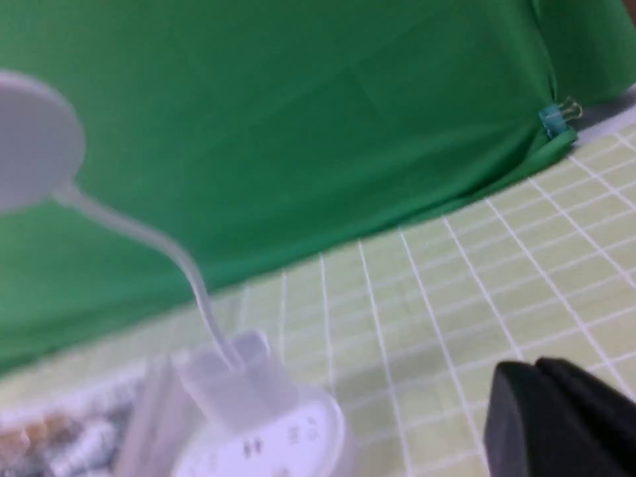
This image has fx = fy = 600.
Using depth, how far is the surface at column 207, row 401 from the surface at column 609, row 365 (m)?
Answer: About 0.275 m
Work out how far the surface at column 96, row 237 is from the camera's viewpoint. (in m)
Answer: About 0.714 m
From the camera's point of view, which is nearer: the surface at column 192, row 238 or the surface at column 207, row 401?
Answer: The surface at column 207, row 401
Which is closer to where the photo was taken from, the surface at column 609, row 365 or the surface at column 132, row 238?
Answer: The surface at column 609, row 365
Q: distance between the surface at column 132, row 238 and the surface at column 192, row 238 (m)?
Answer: About 0.073 m
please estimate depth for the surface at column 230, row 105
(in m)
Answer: About 0.641 m
